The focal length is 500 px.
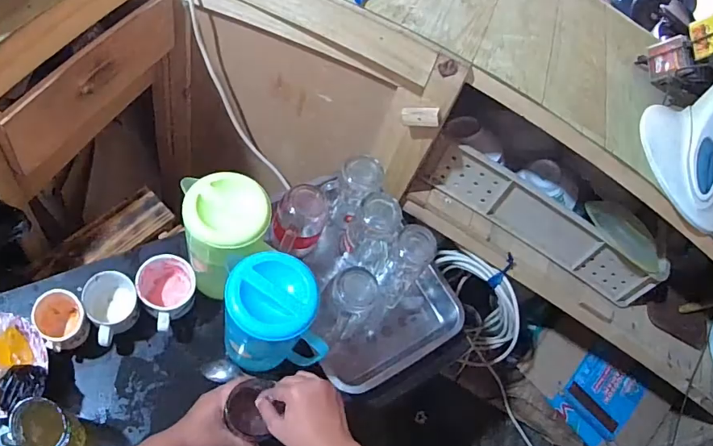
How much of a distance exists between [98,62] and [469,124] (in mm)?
715

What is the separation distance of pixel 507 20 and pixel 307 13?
0.374 metres

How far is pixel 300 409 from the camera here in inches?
19.99

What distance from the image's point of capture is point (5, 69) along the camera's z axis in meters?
0.572

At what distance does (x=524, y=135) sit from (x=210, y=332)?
0.750 m

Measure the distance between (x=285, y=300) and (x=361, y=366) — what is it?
0.802ft

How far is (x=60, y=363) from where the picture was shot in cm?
60.6

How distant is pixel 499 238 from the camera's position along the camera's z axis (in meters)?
1.006

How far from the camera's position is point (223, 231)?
0.590 m

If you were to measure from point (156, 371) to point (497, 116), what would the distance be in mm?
810

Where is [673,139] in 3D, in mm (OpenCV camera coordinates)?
(601, -135, 774)

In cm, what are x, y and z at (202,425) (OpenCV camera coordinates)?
(-17.6, 25.4, 55.8)

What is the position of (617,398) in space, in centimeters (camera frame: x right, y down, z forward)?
(86.1, 54.1, 135.1)

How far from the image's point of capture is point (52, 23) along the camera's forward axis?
2.001 ft

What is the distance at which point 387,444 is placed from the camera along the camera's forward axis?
4.974 feet

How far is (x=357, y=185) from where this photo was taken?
2.612 ft

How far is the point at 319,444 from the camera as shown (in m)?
0.492

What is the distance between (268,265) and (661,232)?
0.931 metres
